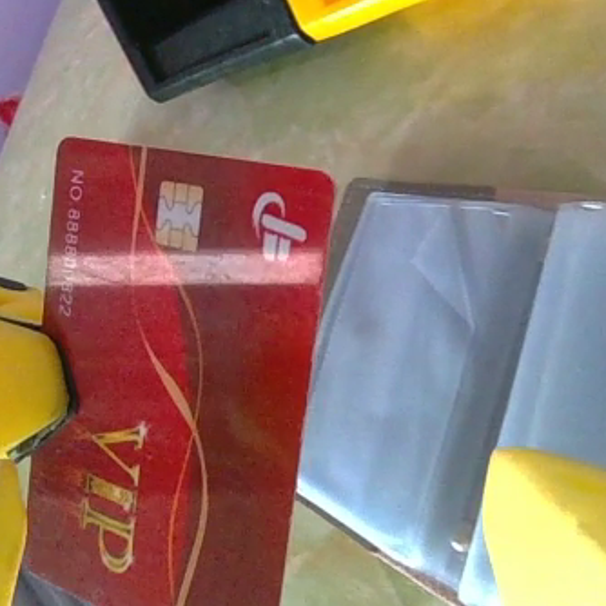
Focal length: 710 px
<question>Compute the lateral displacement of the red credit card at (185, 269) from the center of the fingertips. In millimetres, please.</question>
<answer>left by 11 mm</answer>
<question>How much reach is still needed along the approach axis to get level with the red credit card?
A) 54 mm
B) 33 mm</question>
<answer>B)</answer>
